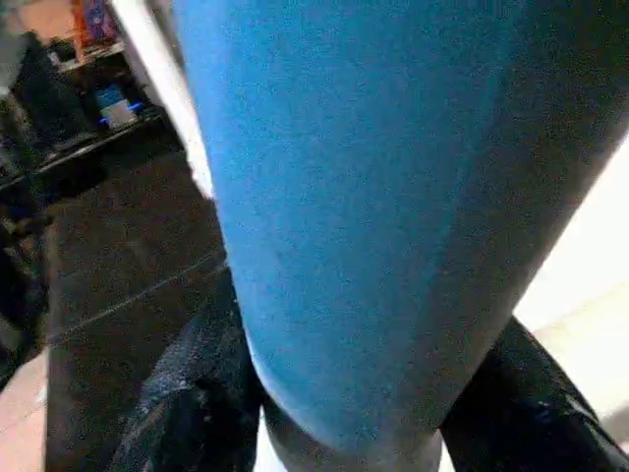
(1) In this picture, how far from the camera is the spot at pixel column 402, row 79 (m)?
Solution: About 0.032 m.
